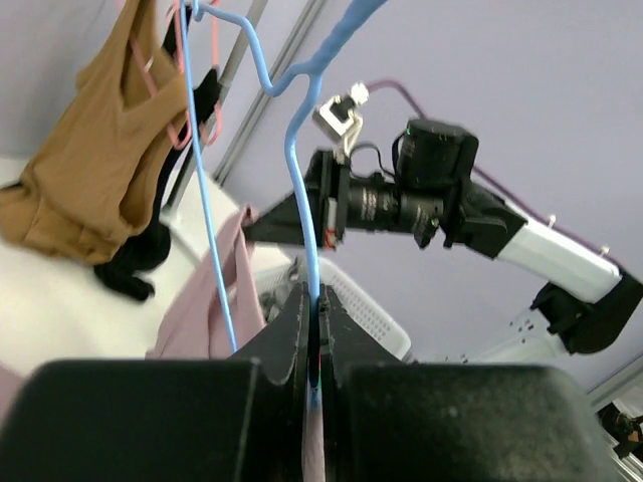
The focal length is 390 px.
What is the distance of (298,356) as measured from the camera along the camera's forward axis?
8.2cm

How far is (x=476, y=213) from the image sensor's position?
1.305ft

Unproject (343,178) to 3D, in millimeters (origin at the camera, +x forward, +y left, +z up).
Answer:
(382, -20, 65)

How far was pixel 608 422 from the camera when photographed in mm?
1090

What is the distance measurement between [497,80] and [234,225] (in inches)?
26.87

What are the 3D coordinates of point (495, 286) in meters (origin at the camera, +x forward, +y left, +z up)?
(0.842, -0.373, -0.091)

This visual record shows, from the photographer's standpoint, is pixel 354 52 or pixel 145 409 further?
pixel 354 52

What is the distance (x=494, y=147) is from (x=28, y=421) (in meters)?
0.891

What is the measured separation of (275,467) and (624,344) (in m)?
0.910

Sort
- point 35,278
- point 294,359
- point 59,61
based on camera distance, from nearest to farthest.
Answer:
1. point 294,359
2. point 35,278
3. point 59,61

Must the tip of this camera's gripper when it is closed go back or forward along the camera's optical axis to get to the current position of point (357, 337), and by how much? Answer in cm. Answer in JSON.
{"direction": "back", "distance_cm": 5.6}

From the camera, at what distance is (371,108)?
3.042 feet

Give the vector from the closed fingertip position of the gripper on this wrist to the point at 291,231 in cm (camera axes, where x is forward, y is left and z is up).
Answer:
(24.9, 3.0, 3.3)

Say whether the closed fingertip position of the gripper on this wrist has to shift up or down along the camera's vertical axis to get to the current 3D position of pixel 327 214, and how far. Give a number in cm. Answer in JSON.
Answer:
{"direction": "up", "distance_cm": 4.9}

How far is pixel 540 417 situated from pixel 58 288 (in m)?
0.640

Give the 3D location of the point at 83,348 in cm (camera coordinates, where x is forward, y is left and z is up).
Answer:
(49.4, 30.4, -13.3)

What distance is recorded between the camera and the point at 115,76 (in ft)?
1.810

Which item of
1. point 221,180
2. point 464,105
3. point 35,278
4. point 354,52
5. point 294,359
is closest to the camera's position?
point 294,359

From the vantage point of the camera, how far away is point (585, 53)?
0.714 meters

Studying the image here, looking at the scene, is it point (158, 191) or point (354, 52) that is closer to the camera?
point (158, 191)

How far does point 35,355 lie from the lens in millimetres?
454

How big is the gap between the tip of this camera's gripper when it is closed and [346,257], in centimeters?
86.2

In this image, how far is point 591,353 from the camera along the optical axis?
0.507 metres

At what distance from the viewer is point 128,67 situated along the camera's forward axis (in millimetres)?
553

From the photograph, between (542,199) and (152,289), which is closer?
(152,289)

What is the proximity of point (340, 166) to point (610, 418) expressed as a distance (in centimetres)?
119.8

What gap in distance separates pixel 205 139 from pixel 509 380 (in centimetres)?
53.6
